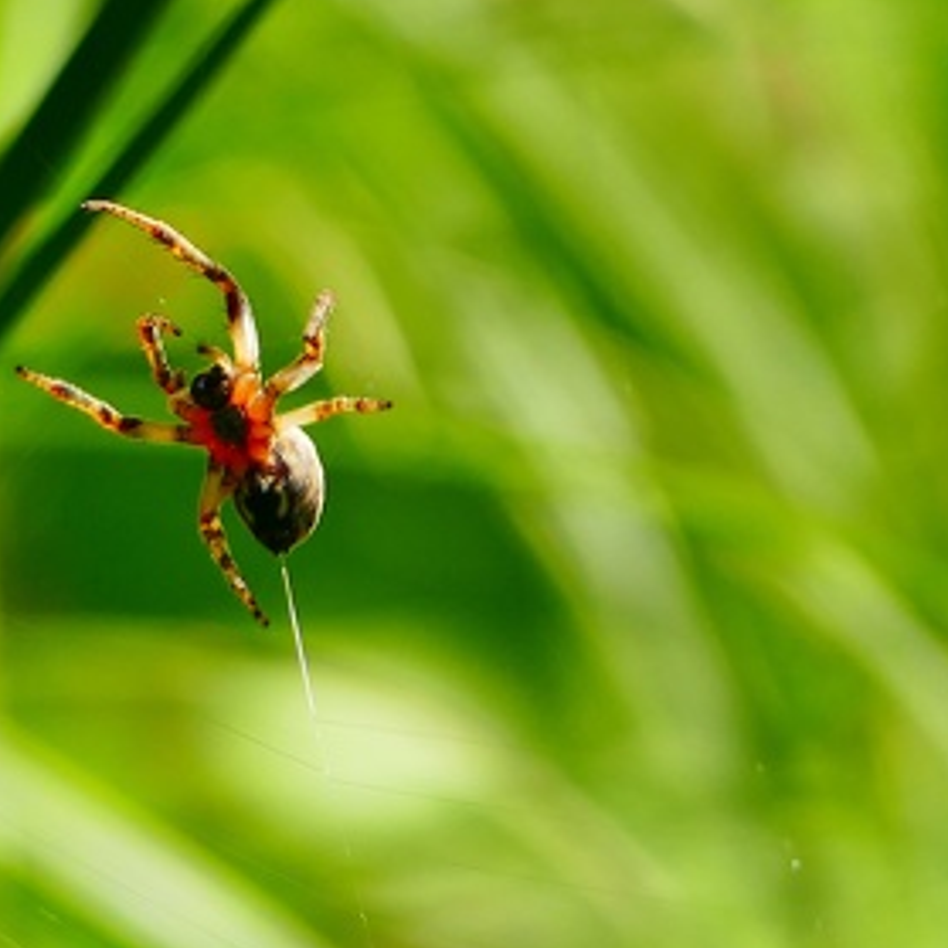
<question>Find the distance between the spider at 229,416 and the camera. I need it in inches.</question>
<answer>5.9in</answer>
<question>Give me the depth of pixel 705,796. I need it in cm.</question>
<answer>16.8cm</answer>
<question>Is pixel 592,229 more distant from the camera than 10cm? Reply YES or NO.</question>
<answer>YES</answer>
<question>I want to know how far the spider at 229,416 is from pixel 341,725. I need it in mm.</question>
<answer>32mm</answer>
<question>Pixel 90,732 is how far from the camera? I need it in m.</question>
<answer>0.171m</answer>
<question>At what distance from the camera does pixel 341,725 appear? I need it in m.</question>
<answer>0.177m</answer>
